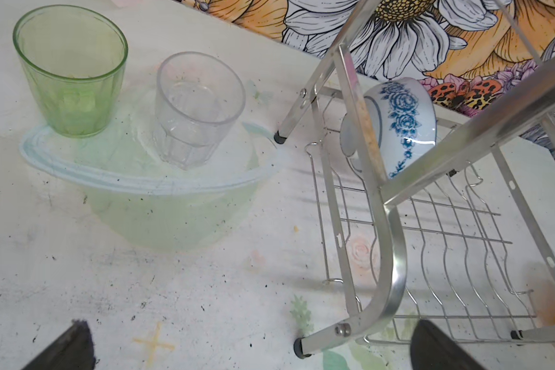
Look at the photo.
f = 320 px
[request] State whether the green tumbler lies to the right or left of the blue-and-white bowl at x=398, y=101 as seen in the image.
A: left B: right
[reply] A
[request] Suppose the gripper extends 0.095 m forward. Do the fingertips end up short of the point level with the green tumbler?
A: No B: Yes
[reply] B
